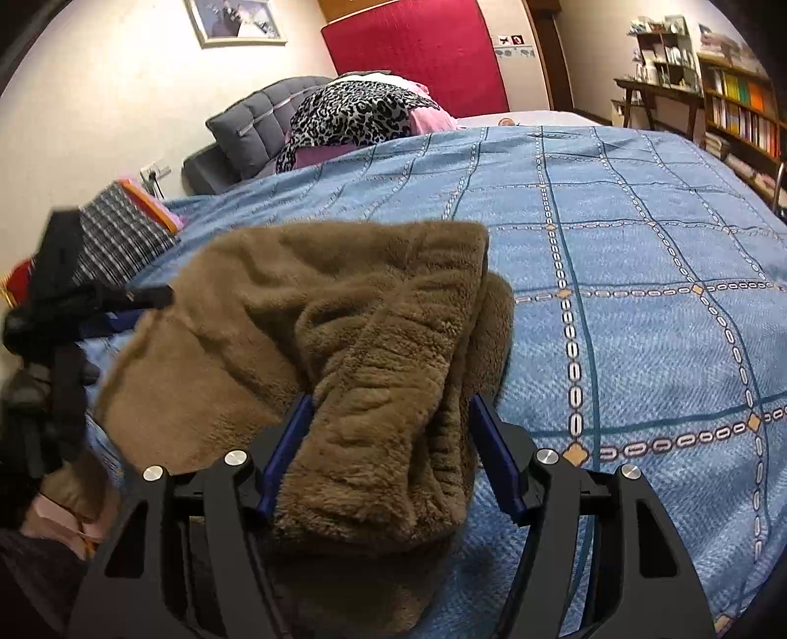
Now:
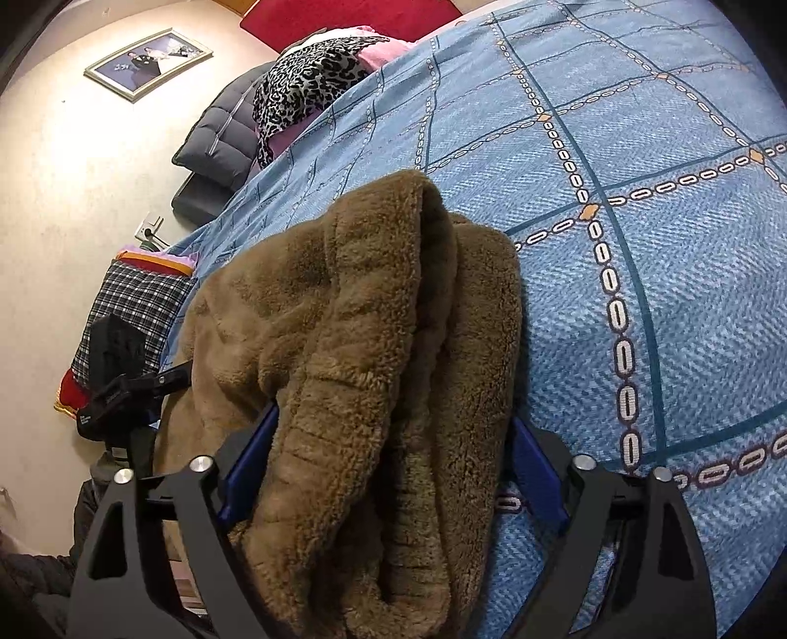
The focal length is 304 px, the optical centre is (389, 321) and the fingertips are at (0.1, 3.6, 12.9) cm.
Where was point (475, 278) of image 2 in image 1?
[493, 303]
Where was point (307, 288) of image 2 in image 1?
[383, 264]
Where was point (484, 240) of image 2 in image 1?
[501, 284]
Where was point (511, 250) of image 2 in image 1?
[513, 297]
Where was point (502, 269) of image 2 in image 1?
[508, 304]
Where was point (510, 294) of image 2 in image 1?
[509, 320]
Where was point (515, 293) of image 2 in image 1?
[511, 321]
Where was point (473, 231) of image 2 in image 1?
[496, 277]
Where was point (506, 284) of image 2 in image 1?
[508, 314]
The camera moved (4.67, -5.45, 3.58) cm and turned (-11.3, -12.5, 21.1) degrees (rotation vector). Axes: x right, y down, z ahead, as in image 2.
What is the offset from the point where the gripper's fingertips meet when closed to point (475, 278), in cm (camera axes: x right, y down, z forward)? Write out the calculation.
Match in image 1: (493, 303)
Lens distortion: small
Corrected for the turn = (493, 303) rotated by (11.3, 12.5, -21.1) degrees = (552, 181)
Shift in y = 181 - 278 = -97 px
Pixels from centre = 181 - 321 = -140 px
Depth = (focal length × move down - pixels from centre × move ahead) / shift = (304 × (-5.45) - (-140) × 3.58) / (-97) = (-1656.8 - (-501.2)) / (-97) = -1155.6 / (-97) = 11.9 cm
Right of the camera = (x - centre x) × depth / focal length = (475 - 389) × 11.9 / 304 = 3.4 cm
Down from the camera = (y - centre y) × depth / focal length = (278 - 321) × 11.9 / 304 = -1.7 cm
Offset = (right, down, depth) - fingertips = (3.4, -1.7, 11.9) - (0.1, 3.6, 12.9) = (3.3, -5.3, -1.0) cm
Is that point where the fingertips would close? no
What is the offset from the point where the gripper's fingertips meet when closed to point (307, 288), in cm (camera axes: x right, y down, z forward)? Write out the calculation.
Match in image 1: (383, 264)
Lens distortion: small
Corrected for the turn = (383, 264) rotated by (11.3, 12.5, -21.1) degrees = (417, 193)
Shift in x = 417 - 307 = 110 px
Pixels from centre = 417 - 389 = 28 px
Depth = (focal length × move right - pixels from centre × move ahead) / shift = (304 × 4.67 - 28 × 3.58) / 110 = (1419.68 - 100.24) / 110 = 1319.44 / 110 = 12.0 cm
Right of the camera = (x - centre x) × depth / focal length = (307 - 389) × 12.0 / 304 = -3.2 cm
Down from the camera = (y - centre y) × depth / focal length = (288 - 321) × 12.0 / 304 = -1.3 cm
Offset = (right, down, depth) - fingertips = (-3.2, -1.3, 12.0) - (0.1, 3.6, 12.9) = (-3.3, -4.9, -0.9) cm
Is that point where the fingertips would close? no
